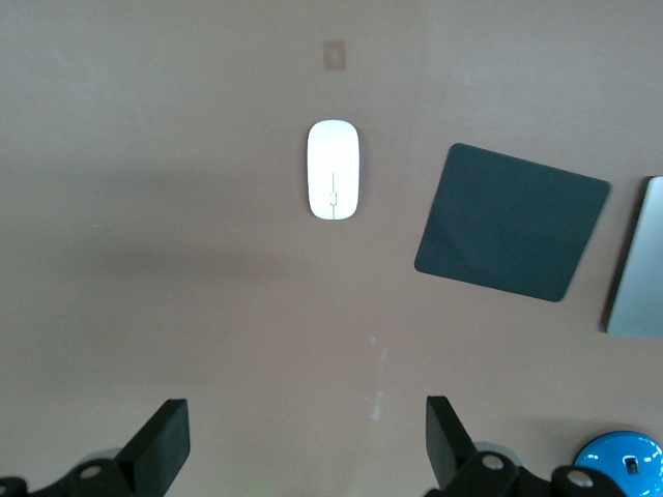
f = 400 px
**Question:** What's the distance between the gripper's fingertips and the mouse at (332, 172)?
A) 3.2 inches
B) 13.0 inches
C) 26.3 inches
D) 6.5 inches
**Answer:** B)

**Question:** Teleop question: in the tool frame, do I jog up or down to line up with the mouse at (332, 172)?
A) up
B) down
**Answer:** A)

